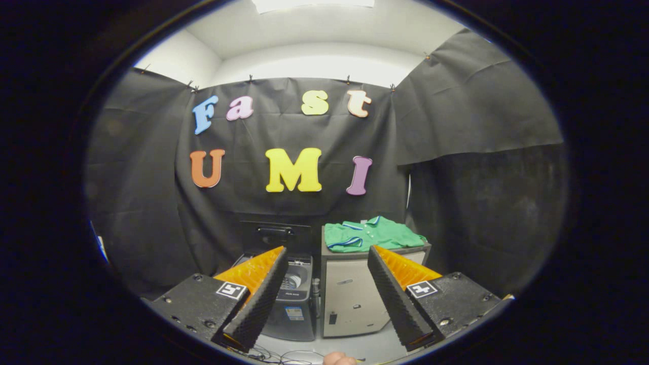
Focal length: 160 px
depth at the washing machine at (294,304):
42.9 centimeters
depth at the pale cabinet at (350,299):
43.9 centimeters
more distant of the spot at pixel (366,215) / the folded green shirt at (372,234):
the spot at pixel (366,215)
